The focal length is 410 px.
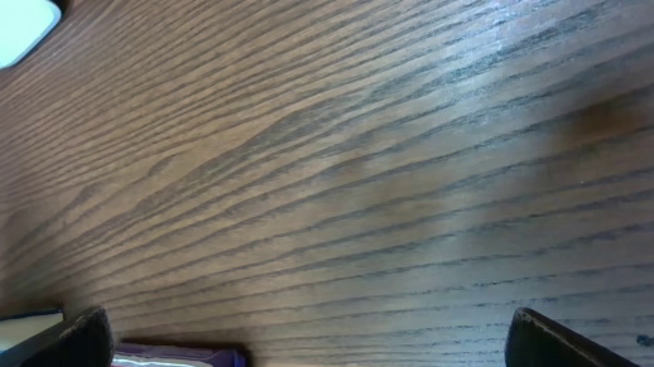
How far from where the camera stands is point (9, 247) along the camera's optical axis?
1.033ft

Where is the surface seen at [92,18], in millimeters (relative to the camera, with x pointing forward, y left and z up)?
(215, 128, 90)

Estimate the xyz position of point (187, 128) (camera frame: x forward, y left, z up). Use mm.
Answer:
(203, 70, 28)

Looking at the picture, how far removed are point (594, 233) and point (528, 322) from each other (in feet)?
0.219

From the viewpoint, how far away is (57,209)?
10.72 inches

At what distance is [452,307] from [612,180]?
0.072 meters

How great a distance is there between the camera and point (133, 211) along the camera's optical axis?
23.6cm

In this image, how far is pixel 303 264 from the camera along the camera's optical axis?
191 mm

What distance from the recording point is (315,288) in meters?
0.191

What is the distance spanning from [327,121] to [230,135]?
5.2 centimetres

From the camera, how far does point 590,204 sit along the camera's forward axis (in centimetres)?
13.6

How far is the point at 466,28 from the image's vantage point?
0.139 metres

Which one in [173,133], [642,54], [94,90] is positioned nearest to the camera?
[642,54]

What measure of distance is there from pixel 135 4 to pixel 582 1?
0.191m

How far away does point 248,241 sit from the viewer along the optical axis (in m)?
0.203

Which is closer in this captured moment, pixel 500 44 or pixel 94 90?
pixel 500 44

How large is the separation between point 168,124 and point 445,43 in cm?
14.0

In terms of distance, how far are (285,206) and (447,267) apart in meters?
0.074

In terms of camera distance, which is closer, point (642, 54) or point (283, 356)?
point (642, 54)

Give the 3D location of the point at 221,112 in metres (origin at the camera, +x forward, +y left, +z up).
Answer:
(0.192, 0.050, 0.034)

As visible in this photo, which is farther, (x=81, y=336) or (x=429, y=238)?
(x=429, y=238)

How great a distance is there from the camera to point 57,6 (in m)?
0.216

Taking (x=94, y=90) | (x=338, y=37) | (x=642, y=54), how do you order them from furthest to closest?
1. (x=94, y=90)
2. (x=338, y=37)
3. (x=642, y=54)
